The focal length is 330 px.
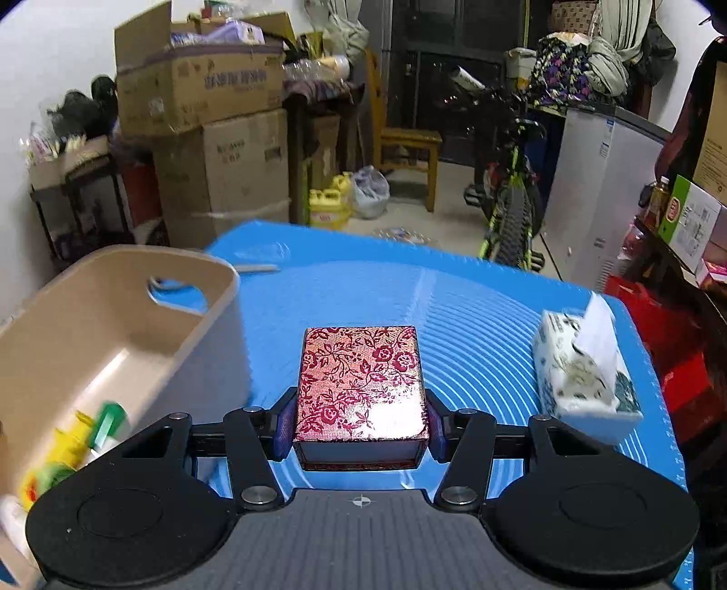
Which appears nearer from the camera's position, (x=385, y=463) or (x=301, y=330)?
(x=385, y=463)

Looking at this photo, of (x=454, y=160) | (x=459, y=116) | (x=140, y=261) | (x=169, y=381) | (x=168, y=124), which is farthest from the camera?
(x=454, y=160)

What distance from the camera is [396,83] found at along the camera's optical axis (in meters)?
2.107

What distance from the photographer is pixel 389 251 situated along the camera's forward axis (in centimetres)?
51.4

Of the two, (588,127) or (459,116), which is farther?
(459,116)

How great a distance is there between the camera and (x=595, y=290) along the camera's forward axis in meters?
1.208

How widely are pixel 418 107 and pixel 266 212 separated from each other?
2.195 meters

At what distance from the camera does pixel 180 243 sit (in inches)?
38.54

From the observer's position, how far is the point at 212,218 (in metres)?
0.870

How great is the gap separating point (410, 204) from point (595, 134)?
1173 millimetres

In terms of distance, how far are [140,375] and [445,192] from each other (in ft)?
7.341

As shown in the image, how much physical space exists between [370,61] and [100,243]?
1.541 metres

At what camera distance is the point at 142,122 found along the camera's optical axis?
0.641 m

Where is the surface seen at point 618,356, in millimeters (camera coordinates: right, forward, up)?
(256, 266, -37)

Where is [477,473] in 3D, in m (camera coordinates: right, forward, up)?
(0.025, 0.066, -0.034)

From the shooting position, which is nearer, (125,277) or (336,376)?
(336,376)

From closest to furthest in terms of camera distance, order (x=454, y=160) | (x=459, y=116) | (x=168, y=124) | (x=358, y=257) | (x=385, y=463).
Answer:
(x=385, y=463) < (x=358, y=257) < (x=168, y=124) < (x=459, y=116) < (x=454, y=160)

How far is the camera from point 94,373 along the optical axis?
0.918ft

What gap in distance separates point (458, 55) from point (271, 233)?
2.756 meters

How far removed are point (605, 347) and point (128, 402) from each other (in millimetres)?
439

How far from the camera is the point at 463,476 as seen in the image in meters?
0.065

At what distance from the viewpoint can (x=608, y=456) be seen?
2.35 inches

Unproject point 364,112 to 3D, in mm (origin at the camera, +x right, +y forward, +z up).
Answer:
(14, 1643, 1157)
